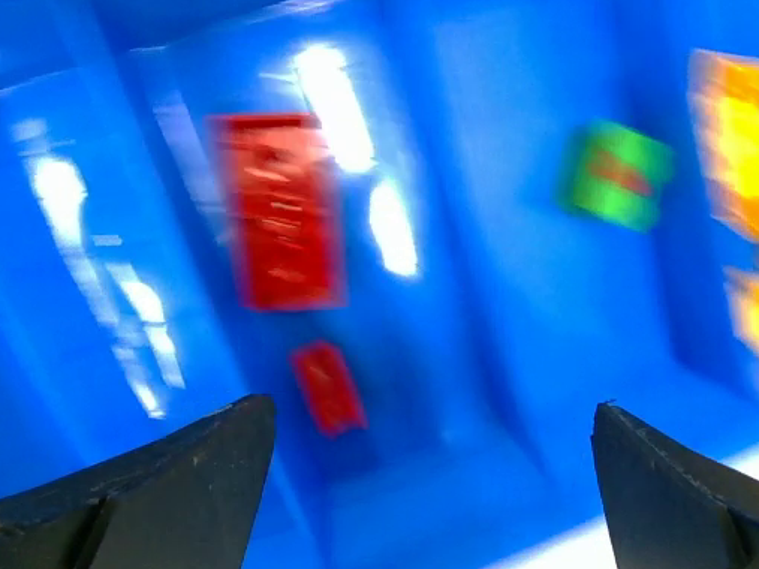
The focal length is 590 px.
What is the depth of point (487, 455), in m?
0.23
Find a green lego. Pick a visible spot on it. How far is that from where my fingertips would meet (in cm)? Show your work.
Where the fingertips would meet: pixel (429, 414), depth ≈ 14.9 cm
Green lego: pixel (622, 171), depth ≈ 20.9 cm
Forward = object depth - fingertip depth = 20.9 - 14.9 = 6.0 cm
Right of the fingertips ≈ 6.6 cm
Down from the fingertips ≈ -8.0 cm
Total distance = √(forward² + right² + down²) = √(6.0² + 6.6² + (-8.0)²) = 12.0 cm
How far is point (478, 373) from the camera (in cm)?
24.6
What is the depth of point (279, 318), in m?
0.23
